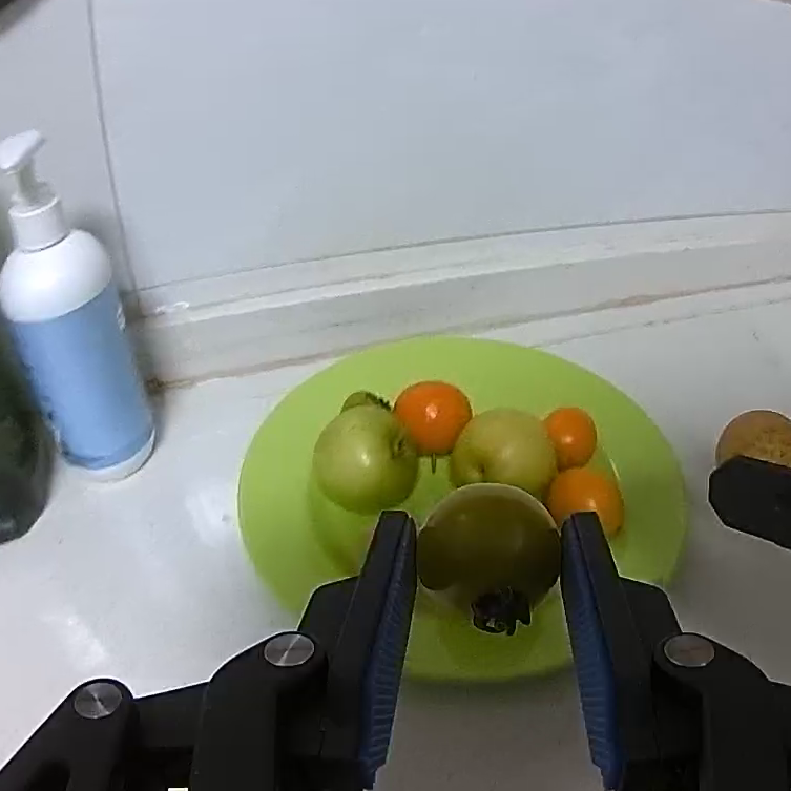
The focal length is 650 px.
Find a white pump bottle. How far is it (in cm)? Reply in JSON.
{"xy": [70, 325], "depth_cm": 24.8}
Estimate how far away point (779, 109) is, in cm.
45.2
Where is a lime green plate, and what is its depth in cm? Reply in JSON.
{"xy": [630, 410], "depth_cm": 35.9}
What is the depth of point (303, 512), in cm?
29.3
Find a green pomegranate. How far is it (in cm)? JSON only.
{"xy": [488, 546], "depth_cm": 10.8}
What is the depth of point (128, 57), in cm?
26.9
